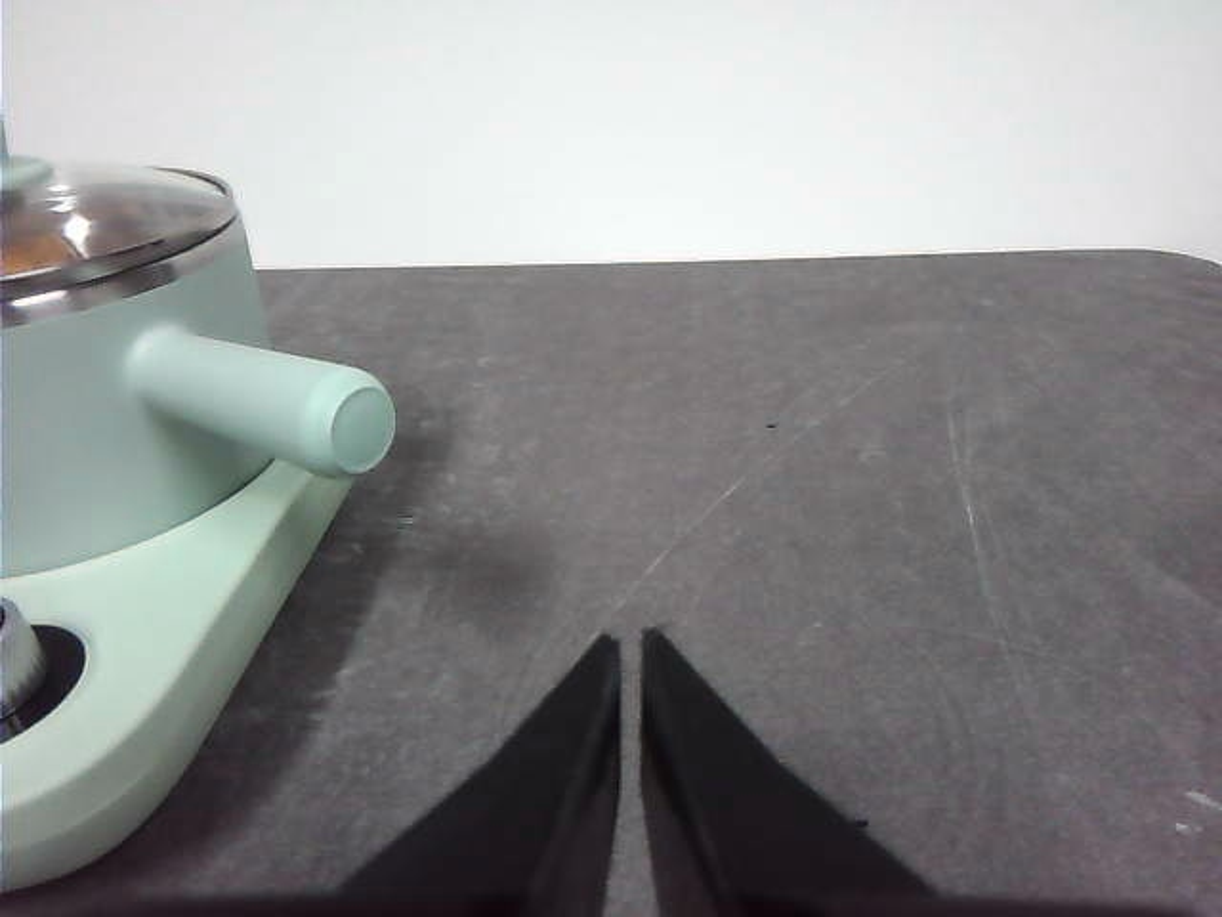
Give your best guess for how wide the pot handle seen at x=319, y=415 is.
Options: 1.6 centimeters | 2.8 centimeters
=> 2.8 centimeters
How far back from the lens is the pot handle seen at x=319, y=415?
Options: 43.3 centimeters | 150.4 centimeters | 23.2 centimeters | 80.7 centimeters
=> 23.2 centimeters
